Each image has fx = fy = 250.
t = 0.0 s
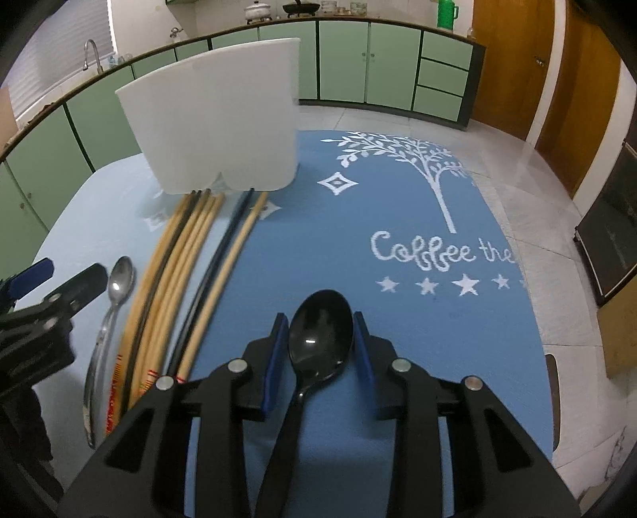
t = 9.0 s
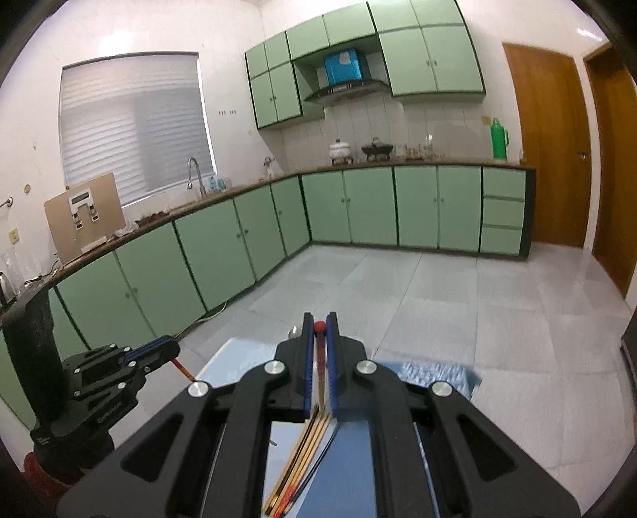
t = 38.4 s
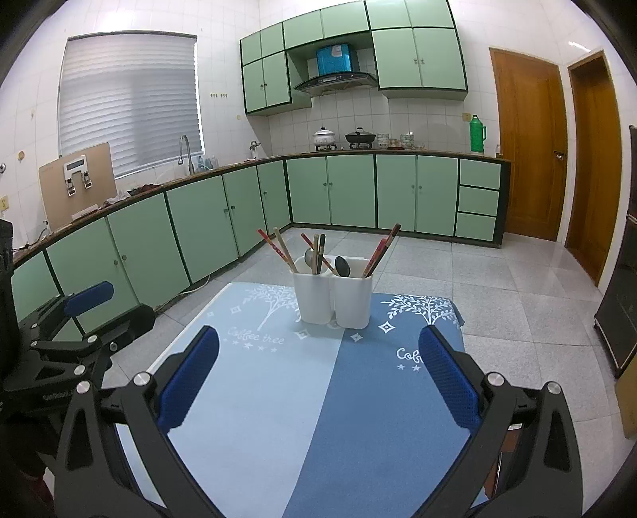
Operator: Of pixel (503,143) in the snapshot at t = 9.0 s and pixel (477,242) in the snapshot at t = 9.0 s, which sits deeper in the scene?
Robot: pixel (477,242) in the snapshot at t = 9.0 s
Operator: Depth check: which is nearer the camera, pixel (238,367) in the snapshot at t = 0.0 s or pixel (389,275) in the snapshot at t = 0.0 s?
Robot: pixel (238,367) in the snapshot at t = 0.0 s
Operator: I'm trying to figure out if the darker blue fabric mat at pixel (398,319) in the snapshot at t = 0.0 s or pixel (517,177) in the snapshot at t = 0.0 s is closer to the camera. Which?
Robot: the darker blue fabric mat at pixel (398,319) in the snapshot at t = 0.0 s
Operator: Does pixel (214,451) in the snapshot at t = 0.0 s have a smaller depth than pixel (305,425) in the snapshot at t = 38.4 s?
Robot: yes
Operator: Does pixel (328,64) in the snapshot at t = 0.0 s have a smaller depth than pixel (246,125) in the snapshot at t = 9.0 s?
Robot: yes
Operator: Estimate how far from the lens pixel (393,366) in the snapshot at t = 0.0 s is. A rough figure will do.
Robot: about 7 centimeters
